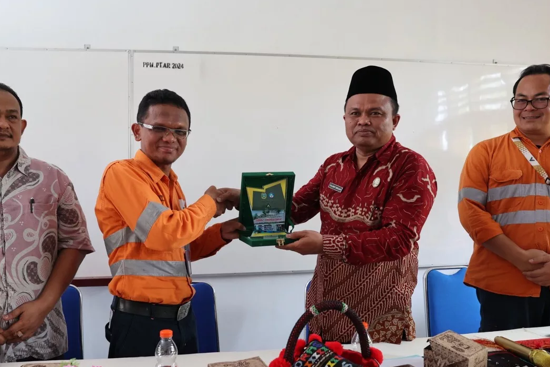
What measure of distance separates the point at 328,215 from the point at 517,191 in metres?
1.19

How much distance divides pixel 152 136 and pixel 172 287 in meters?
0.73

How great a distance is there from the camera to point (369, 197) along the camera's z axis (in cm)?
221

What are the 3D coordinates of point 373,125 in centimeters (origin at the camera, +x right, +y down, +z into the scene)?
(49, -28, 224)

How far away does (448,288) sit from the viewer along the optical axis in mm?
3171

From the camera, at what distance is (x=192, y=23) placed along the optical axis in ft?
11.7

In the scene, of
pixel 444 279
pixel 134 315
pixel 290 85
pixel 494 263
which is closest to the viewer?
pixel 134 315

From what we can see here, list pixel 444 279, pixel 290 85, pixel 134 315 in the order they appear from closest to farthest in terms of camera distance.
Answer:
pixel 134 315
pixel 444 279
pixel 290 85

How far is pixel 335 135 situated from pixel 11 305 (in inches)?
107

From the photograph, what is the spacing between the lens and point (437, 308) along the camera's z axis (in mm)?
3098

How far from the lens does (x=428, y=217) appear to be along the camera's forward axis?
4.04 m

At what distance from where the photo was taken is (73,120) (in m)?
3.38

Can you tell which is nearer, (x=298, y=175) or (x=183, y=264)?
(x=183, y=264)

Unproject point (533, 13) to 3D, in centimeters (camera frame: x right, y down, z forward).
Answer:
(240, -158, 426)

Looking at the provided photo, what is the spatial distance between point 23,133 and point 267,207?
85.4 inches

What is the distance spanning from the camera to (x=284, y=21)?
3.73 meters

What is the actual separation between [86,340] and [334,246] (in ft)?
7.95

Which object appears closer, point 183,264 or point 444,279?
point 183,264

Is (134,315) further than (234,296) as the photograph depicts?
No

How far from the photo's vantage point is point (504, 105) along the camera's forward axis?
424 centimetres

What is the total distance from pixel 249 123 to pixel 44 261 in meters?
2.00

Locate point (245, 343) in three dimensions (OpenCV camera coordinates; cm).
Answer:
(-25, 133, 372)

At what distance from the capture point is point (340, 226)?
227 centimetres
